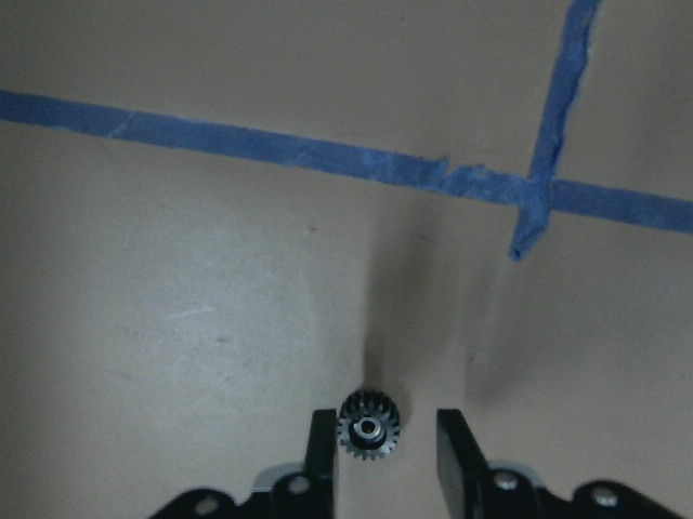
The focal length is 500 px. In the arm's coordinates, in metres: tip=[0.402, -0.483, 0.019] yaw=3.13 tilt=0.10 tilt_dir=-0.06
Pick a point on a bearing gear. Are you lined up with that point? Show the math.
Bearing gear: pixel (369, 416)
Going straight down, the gripper lands at: (386, 424)
Gap right in the image ≈ -0.006 m
Gap up in the image ≈ 0.002 m
Image right, in the arm's axes = (cos(yaw), sin(yaw)) = (cos(3.13), sin(3.13)) = (-1.000, 0.012)
Image up, in the arm's axes = (-sin(yaw), cos(yaw)) = (-0.012, -1.000)
Move = gap right · image right + gap up · image up = -0.006 · (-1.000, 0.012) + 0.002 · (-0.012, -1.000) = (0.006, -0.002) m
Target = tip + move = (0.402, -0.483) + (0.006, -0.002) = (0.408, -0.485) m
Distance to move = √(0.006² + (-0.002)²) = 0.006 m
Lined up (within 0.02 m)? 0.006 < 0.02, so yes
